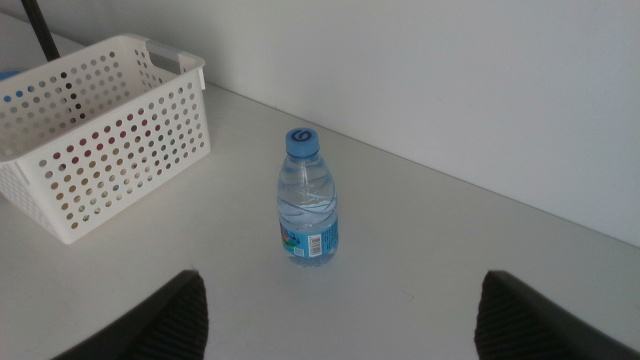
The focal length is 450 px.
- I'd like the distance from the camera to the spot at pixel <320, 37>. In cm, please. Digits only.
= 62.8
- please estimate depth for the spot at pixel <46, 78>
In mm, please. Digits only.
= 612
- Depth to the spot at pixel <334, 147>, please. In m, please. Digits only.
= 0.686
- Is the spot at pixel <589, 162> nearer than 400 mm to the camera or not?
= No
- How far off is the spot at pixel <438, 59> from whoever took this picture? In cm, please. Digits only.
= 54.1
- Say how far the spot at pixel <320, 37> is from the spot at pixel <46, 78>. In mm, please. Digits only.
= 374
